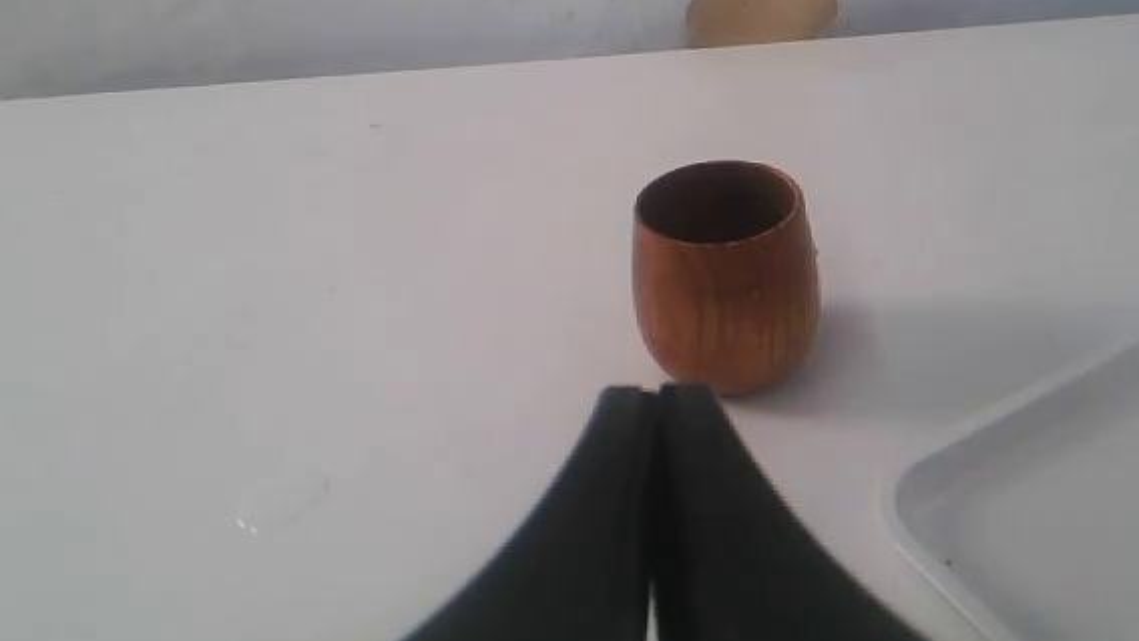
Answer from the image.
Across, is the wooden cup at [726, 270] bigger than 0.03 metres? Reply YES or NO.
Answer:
YES
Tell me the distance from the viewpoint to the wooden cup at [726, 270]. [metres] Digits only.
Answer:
0.36
